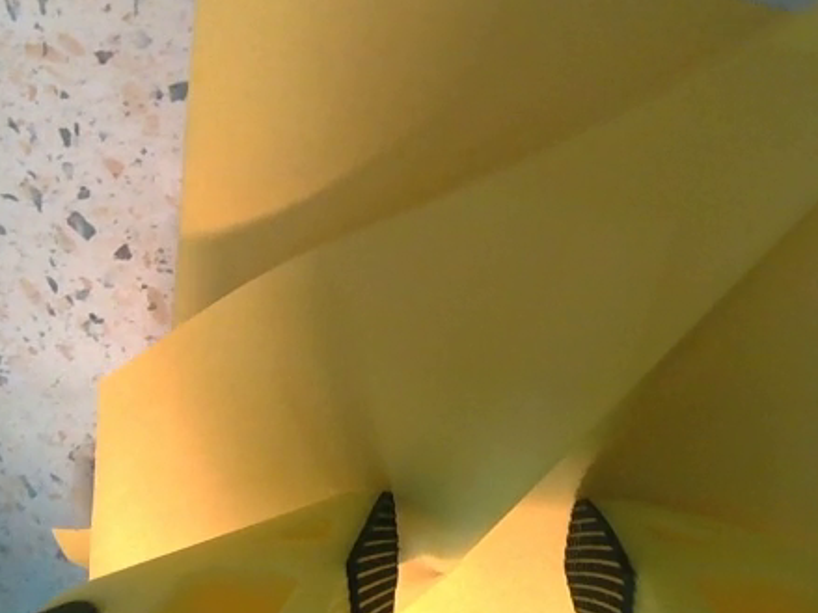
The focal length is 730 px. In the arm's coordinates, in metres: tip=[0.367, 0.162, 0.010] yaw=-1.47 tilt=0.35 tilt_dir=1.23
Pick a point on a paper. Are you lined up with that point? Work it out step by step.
Paper: pixel (490, 157)
Where the gripper would land: (491, 527)
Offset right in the image ~ 0.000 m
Offset up in the image ~ 0.048 m
Image right, in the arm's axes = (cos(yaw), sin(yaw)) = (cos(-1.47), sin(-1.47)) = (0.101, -0.995)
Image up, in the arm's axes = (-sin(yaw), cos(yaw)) = (0.995, 0.101)
Move = offset right * image right + offset up * image up = 0.000 * (0.101, -0.995) + 0.048 * (0.995, 0.101) = (0.048, 0.005) m
Target = tip + move = (0.367, 0.162) + (0.048, 0.005) = (0.415, 0.167) m
Distance to move = sqrt(0.048**2 + 0.005**2) = 0.048 m
Lined up (within 0.02 m)? 0.048 >= 0.02, so no
